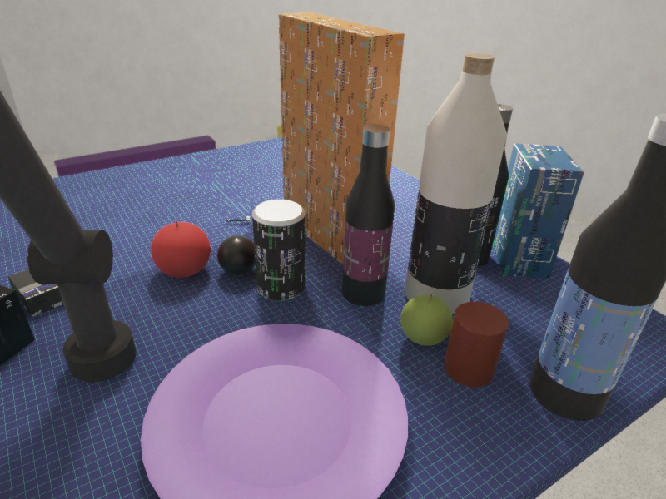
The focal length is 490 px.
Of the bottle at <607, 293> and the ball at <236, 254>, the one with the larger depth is the ball.
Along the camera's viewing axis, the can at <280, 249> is 60.4 cm out.
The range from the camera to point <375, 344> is 58.9 cm.
